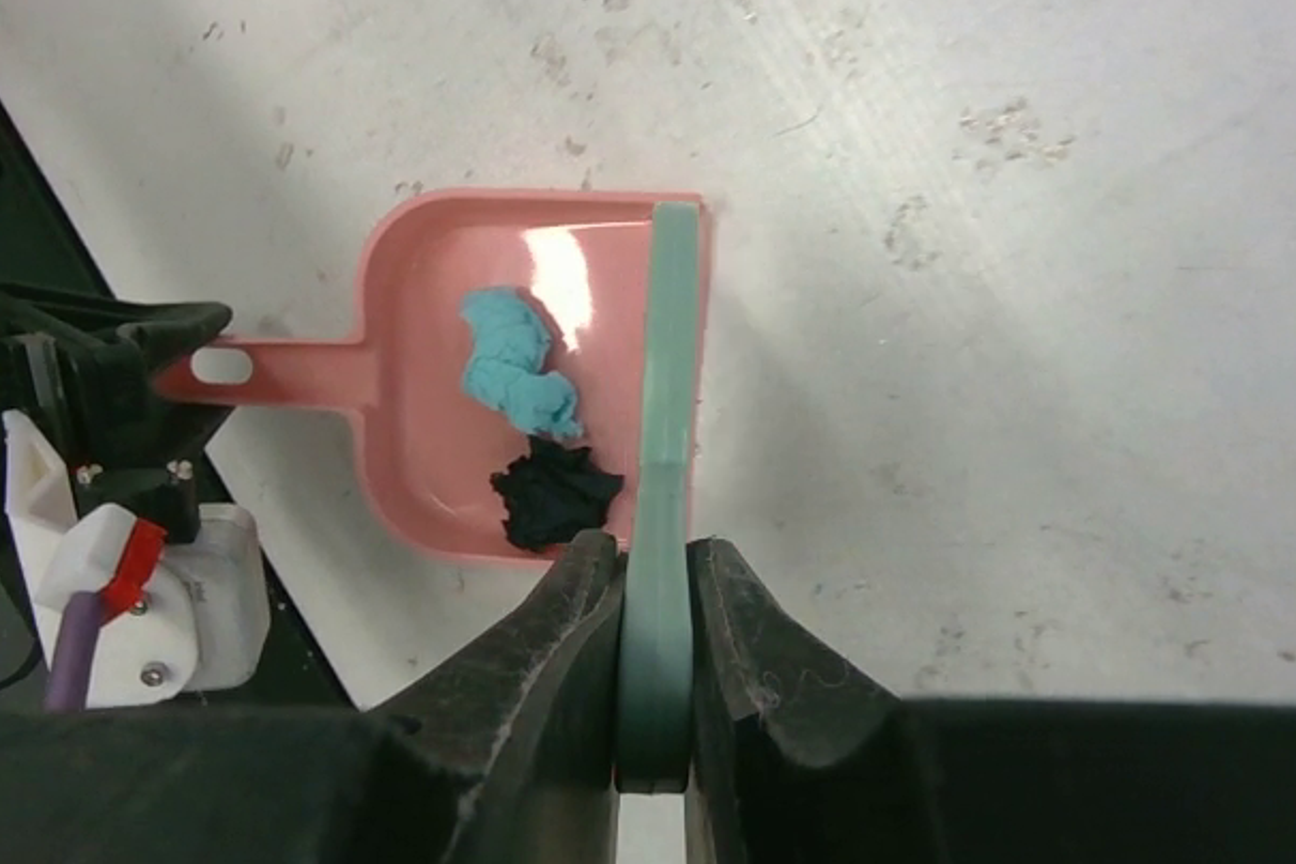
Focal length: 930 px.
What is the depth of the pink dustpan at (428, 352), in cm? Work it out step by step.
Real span ≈ 14.2 cm
Edge pixels: (424, 547), (432, 192)
Span in the image = √((432 - 424)² + (547 - 192)²) = 355 px
Depth = focal length · real span / span in the image = 930 · 14.2 / 355 = 37.2 cm
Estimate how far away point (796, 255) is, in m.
0.34
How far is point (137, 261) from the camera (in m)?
0.41
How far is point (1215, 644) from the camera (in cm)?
32.2
